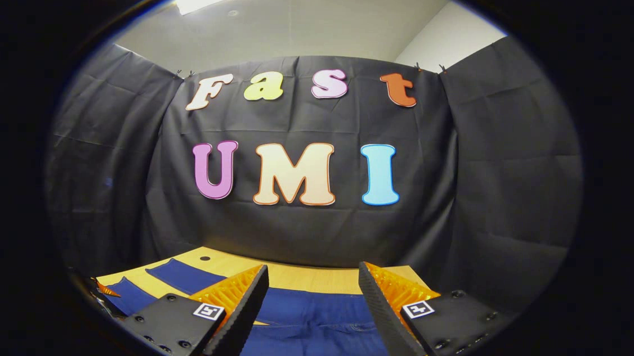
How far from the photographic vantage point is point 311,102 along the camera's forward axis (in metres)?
0.762

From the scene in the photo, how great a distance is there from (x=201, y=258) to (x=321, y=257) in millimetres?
598

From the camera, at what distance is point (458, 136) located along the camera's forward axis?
73.7 cm

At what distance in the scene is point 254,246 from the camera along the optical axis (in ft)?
2.472

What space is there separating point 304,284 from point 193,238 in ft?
2.134

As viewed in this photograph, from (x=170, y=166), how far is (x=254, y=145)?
0.473 m

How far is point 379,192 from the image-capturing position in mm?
727

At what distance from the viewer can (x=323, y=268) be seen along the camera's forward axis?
71.0 cm

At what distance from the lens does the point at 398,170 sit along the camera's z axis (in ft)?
2.419

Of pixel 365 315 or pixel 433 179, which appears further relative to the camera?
pixel 433 179

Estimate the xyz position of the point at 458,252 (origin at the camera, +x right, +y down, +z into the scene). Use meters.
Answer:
(0.775, 0.445, 0.665)

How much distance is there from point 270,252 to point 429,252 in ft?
2.707

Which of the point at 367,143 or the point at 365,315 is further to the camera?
the point at 367,143

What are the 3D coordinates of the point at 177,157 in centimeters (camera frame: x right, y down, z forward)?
(-68.0, -12.6, 67.9)

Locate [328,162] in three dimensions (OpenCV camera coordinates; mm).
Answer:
(47, -71, 729)

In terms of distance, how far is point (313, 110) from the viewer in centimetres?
75.5

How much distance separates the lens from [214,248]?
772 millimetres

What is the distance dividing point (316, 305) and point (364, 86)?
1051 mm

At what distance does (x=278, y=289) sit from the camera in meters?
0.499

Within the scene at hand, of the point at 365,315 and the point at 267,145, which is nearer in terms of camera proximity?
the point at 365,315

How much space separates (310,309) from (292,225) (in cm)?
40.5
